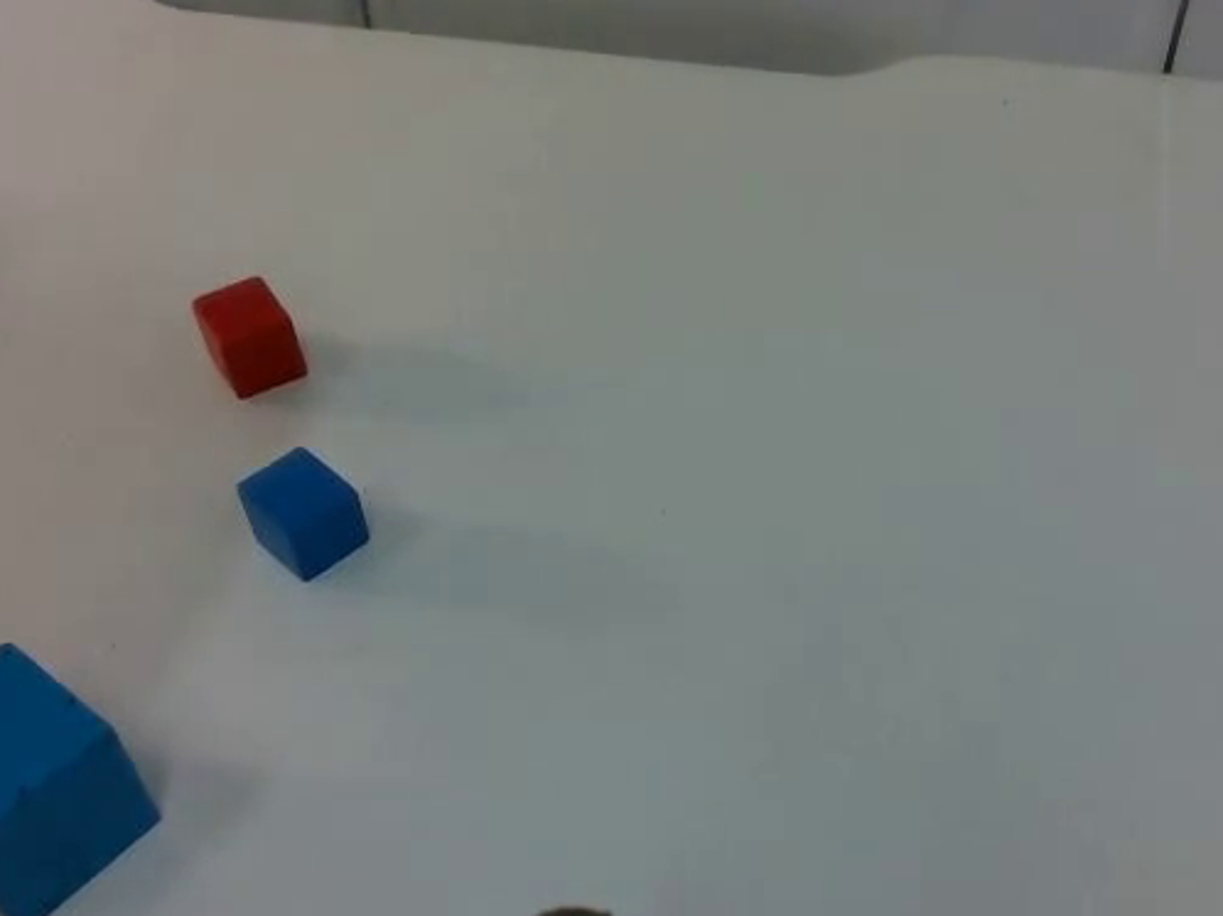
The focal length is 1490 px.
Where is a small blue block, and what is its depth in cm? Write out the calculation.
Location: (300, 504)
Edges: (270, 462), (336, 560)
Span in pixels = √((336 - 270)² + (560 - 462)²) = 118 px
Real span ≈ 3.9 cm
Depth = focal length × real span / span in pixels = 1490 × 3.9 / 118 = 49.2 cm
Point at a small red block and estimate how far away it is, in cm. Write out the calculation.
Location: (246, 325)
Edges: (231, 286), (270, 387)
Span in pixels = √((270 - 231)² + (387 - 286)²) = 108 px
Real span ≈ 3.9 cm
Depth = focal length × real span / span in pixels = 1490 × 3.9 / 108 = 53.8 cm
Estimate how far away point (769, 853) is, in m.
0.44
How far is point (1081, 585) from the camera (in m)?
0.51
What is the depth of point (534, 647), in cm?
49.5
